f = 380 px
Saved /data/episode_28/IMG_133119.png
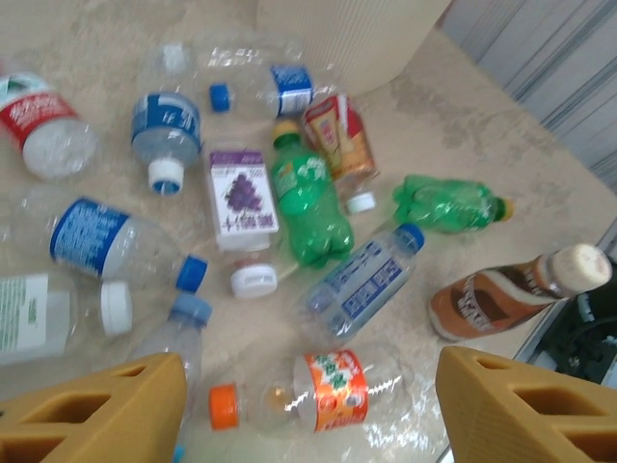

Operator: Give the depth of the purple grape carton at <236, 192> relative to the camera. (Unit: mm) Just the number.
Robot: 354
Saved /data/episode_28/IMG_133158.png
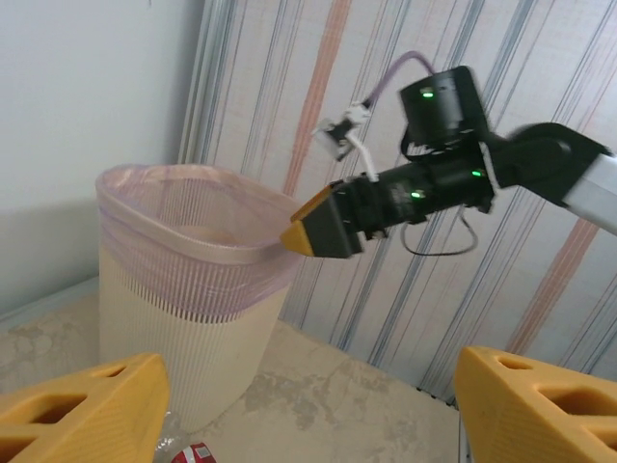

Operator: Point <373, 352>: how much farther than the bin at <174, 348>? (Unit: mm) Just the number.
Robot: 377
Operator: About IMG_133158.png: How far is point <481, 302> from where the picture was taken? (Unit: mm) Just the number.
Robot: 704
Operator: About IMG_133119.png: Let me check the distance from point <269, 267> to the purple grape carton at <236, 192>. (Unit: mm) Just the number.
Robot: 80
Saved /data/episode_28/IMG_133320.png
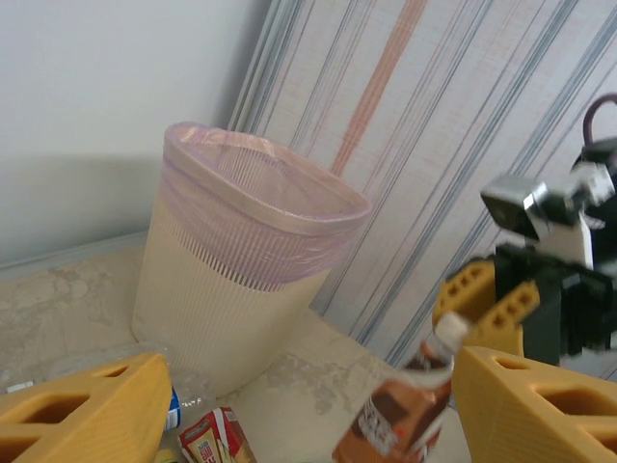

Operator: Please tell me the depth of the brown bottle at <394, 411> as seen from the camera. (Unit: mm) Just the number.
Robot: 267
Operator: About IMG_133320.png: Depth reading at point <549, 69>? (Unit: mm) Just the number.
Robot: 605
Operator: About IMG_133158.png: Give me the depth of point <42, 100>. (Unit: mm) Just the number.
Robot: 593
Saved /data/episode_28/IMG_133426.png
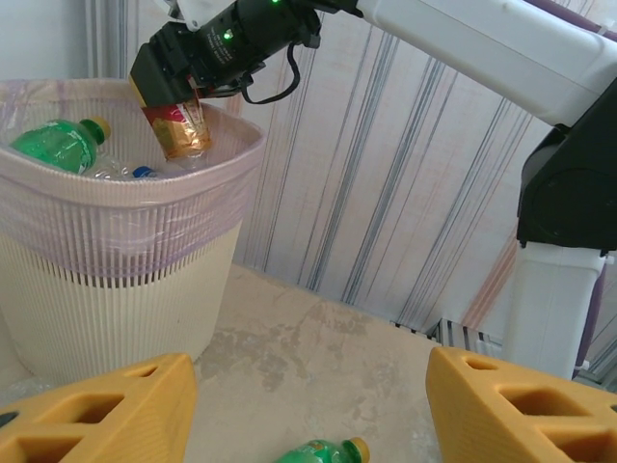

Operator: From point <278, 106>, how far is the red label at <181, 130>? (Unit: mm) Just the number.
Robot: 247
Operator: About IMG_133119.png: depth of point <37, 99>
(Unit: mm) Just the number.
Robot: 312
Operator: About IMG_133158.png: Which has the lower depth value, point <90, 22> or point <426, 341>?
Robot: point <90, 22>
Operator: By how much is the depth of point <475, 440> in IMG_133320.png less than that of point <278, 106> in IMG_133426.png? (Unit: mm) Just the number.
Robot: 544
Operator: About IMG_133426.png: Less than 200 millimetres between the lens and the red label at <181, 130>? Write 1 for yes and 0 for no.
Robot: 0
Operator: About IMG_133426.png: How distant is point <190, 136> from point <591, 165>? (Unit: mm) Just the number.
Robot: 371
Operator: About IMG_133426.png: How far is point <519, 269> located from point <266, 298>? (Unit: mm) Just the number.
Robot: 424
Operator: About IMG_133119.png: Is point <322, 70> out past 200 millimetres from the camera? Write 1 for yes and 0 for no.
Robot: 1
